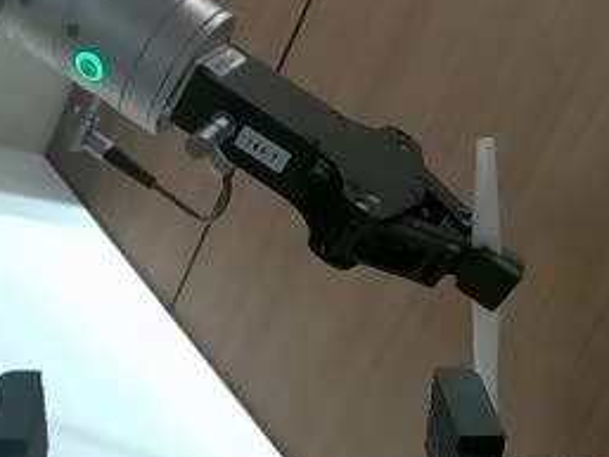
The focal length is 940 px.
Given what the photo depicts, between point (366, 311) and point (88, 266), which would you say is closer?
point (366, 311)

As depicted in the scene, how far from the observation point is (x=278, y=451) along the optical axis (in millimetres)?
703

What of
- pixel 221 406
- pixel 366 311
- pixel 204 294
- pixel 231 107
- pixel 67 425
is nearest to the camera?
pixel 231 107

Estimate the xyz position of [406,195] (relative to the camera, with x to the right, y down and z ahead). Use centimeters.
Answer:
(3.7, -1.2, 35.1)

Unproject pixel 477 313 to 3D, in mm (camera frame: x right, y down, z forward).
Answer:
(67, 34, 384)

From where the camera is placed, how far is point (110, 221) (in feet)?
3.132

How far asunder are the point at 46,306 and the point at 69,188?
326 millimetres

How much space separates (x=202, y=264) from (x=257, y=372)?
0.418 feet

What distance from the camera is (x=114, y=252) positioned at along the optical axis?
917 mm

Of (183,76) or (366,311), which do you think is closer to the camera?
(183,76)

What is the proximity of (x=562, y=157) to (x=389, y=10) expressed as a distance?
0.634ft

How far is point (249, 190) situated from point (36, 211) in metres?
0.257

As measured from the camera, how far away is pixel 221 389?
0.754 metres

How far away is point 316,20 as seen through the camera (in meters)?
0.752

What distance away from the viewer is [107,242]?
0.926 meters

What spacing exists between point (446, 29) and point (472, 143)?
0.086 metres

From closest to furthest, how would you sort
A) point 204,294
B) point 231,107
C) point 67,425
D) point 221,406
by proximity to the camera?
point 231,107 < point 67,425 < point 221,406 < point 204,294

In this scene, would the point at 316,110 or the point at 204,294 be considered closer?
the point at 316,110

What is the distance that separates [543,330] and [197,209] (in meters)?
0.371

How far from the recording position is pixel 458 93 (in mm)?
628

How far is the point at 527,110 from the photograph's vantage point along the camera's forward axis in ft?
1.920

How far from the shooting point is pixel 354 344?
66.4cm

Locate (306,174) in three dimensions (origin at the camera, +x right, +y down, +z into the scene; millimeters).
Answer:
(0, -20, 346)
